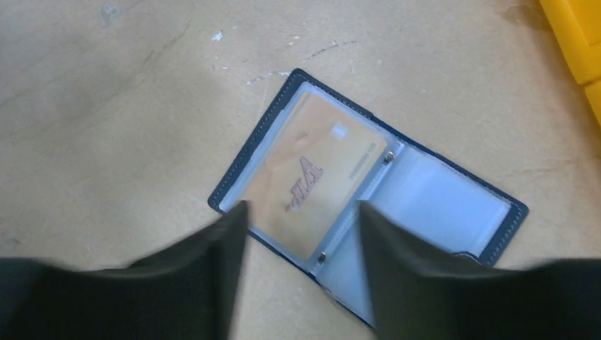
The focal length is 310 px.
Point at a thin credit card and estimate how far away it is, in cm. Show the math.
Position in the image: (326, 149)
Edges: (266, 232), (348, 115)
Apparent size = sqrt((348 - 266)**2 + (232 - 115)**2) = 143 px
Actual size ~ 8.8 cm
Depth = focal length * actual size / apparent size = 310 * 8.8 / 143 = 19.1 cm
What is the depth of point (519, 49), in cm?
18.4
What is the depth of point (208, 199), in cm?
20.0
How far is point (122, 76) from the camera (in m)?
0.214
